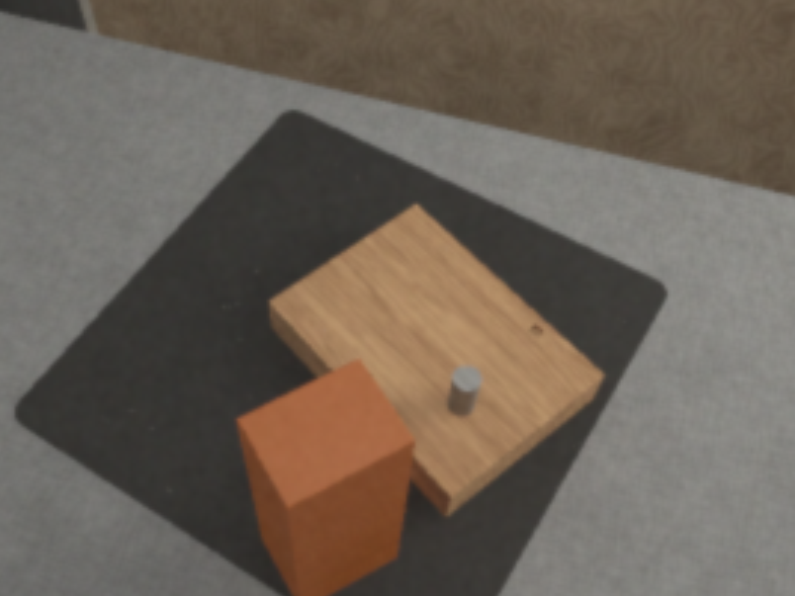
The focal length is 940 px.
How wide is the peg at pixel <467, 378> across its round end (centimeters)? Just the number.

2.1

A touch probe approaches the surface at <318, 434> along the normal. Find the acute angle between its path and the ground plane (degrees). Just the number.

90

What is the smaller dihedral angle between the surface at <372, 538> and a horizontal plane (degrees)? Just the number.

90

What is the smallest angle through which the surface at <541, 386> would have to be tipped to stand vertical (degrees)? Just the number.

90

